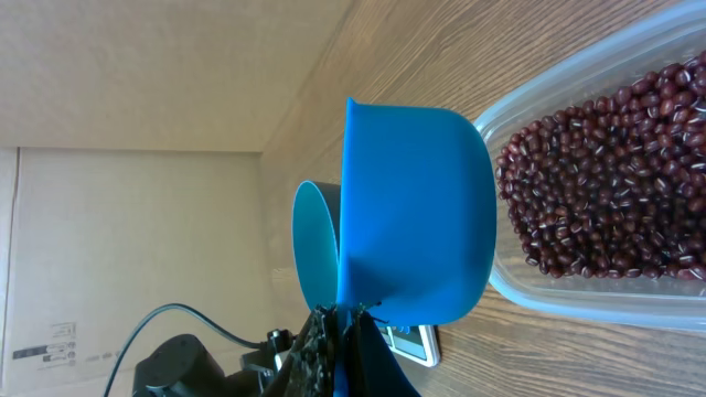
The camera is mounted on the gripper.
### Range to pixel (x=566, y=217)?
~0.198 meters.

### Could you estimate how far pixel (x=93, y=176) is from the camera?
~0.943 meters.

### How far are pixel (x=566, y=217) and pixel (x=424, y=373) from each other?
~0.280 meters.

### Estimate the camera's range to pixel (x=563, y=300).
~0.168 meters.

